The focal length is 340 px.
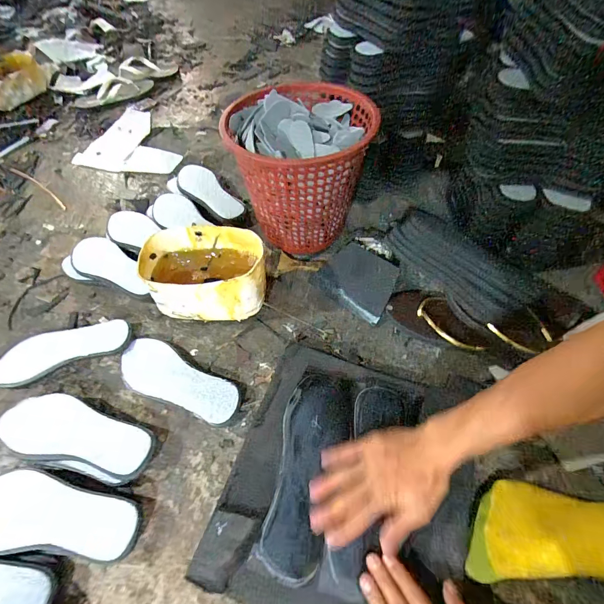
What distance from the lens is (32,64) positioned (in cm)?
99.0

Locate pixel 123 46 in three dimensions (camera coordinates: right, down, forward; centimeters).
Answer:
(-67.1, -95.8, 120.5)

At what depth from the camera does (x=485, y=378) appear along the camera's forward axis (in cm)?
55.2

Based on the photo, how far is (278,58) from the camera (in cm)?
116.2

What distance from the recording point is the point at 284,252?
0.696 m

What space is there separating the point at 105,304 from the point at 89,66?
1070mm

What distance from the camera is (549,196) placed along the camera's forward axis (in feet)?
1.915

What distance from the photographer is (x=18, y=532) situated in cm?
40.9

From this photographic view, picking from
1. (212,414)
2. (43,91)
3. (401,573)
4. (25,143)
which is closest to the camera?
(401,573)

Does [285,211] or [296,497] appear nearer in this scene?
[296,497]

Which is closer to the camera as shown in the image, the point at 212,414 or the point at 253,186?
the point at 212,414

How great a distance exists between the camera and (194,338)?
0.591 meters

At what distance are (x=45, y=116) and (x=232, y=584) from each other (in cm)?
129.2

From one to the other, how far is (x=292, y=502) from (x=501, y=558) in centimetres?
24.8

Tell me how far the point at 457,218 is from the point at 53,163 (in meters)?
1.019

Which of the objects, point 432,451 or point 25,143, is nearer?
point 432,451

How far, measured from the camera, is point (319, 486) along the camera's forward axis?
1.420 feet

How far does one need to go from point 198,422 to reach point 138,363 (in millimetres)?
146

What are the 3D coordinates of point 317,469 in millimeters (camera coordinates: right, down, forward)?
(19, 217, 441)

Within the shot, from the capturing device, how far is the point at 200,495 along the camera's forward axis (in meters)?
0.469

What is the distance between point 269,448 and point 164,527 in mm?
171

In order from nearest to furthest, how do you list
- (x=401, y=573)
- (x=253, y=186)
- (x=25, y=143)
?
1. (x=401, y=573)
2. (x=253, y=186)
3. (x=25, y=143)

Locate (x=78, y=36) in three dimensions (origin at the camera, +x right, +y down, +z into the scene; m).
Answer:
(-0.828, -0.980, 1.179)
